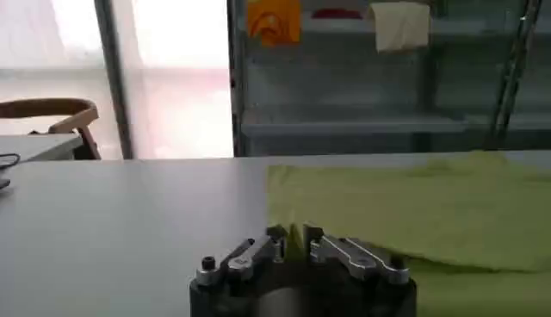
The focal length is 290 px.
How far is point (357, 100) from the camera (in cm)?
144.8
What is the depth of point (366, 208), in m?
0.354
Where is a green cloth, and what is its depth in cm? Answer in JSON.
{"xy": [456, 211], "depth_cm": 34.7}
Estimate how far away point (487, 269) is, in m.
0.251
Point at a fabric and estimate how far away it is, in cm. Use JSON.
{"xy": [272, 15], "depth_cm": 94.3}
